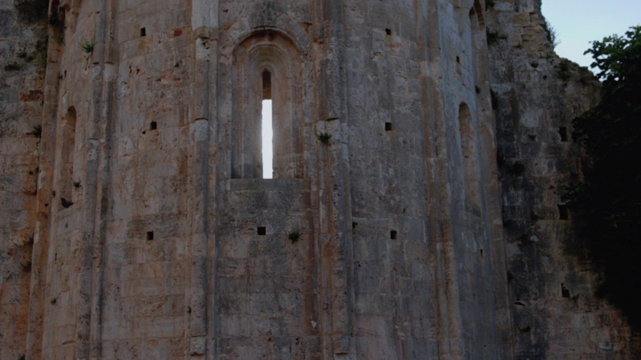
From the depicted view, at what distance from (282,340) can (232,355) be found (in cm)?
69

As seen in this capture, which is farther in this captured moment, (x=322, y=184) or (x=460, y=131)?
(x=460, y=131)

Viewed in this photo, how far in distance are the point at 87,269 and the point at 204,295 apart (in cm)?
195

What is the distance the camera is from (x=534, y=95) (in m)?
16.4

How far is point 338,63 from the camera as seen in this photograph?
12869mm

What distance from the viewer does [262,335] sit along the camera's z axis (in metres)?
11.8

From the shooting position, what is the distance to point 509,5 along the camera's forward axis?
56.1 feet

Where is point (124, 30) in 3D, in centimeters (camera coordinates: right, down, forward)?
(-302, -230, 1365)

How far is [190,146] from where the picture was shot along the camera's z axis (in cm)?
1245

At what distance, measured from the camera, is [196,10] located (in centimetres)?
1300

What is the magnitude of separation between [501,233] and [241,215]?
16.9 feet

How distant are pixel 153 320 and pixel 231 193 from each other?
202cm

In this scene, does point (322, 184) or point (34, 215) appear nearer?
point (322, 184)

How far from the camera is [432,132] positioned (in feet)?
43.9

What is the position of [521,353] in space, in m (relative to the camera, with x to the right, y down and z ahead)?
(3.36, 2.91, 14.98)

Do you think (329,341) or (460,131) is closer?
(329,341)

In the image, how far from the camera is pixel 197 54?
42.0 feet

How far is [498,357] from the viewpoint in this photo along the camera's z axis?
1451 centimetres

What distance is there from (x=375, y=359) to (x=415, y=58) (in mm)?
4689

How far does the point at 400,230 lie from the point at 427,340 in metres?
1.57

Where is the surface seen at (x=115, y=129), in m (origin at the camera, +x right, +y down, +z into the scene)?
(-3.06, -0.75, 13.19)
